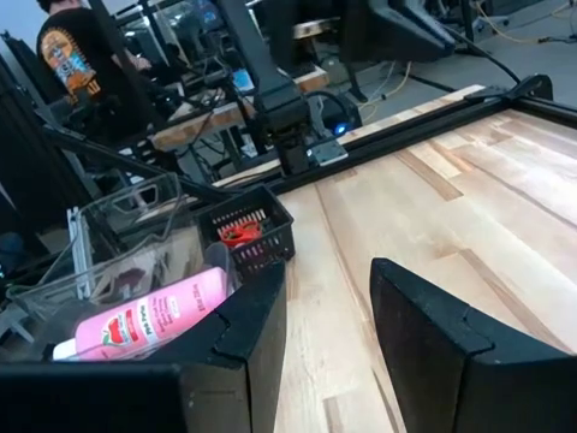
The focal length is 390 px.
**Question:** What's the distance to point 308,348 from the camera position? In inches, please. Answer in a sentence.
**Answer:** The estimated depth of point 308,348 from the camera is 14 inches.

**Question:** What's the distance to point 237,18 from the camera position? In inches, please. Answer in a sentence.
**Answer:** The estimated depth of point 237,18 from the camera is 23 inches.

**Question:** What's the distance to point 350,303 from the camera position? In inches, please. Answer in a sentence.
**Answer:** The estimated depth of point 350,303 from the camera is 15 inches.

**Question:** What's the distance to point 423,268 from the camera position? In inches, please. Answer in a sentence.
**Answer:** The estimated depth of point 423,268 from the camera is 15 inches.

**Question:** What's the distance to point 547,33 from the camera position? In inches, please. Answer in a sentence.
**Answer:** The estimated depth of point 547,33 from the camera is 147 inches.

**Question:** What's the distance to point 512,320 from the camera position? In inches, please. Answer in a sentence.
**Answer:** The estimated depth of point 512,320 from the camera is 12 inches.

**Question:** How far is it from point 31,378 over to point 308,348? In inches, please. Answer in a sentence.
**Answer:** From point 31,378 to point 308,348 it is 13 inches.

